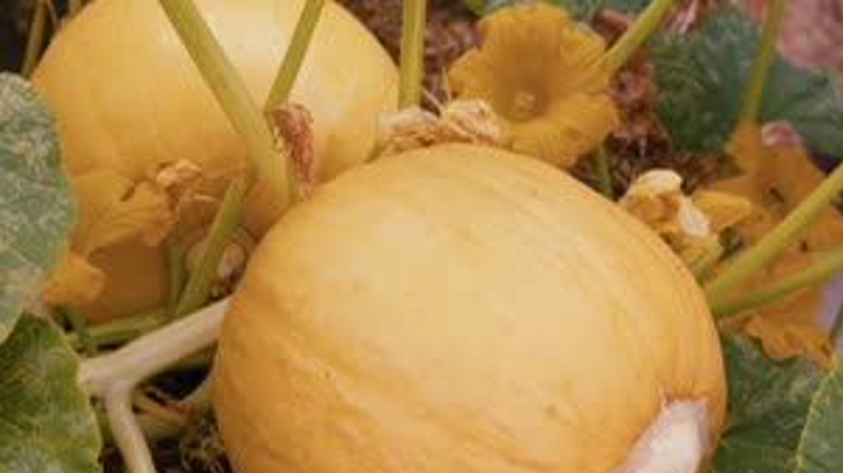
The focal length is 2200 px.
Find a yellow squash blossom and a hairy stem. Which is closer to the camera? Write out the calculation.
Yellow squash blossom: at (768, 211), depth ~ 140.5 cm
Hairy stem: at (838, 261), depth ~ 123.2 cm
Comparison: 123.2 < 140.5
Closer: hairy stem
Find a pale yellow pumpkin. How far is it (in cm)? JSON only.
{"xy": [457, 398], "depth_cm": 106.1}
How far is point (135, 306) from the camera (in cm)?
127.0
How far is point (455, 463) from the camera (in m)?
1.066
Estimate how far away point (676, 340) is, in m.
1.117
